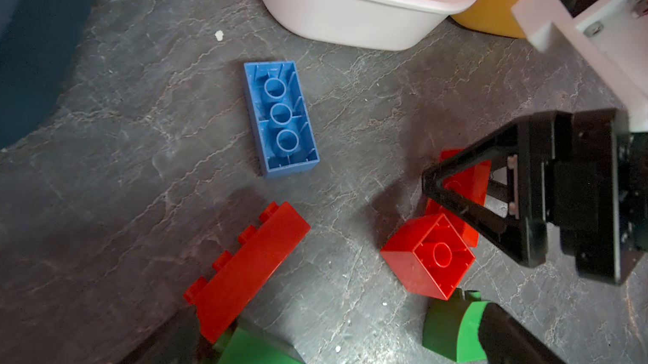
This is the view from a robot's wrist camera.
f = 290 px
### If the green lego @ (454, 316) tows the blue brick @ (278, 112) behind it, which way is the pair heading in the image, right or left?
right

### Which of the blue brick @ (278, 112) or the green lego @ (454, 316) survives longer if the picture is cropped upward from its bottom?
the blue brick

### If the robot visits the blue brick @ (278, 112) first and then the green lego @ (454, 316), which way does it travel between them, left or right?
right

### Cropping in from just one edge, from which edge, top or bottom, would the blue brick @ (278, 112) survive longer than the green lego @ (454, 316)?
bottom

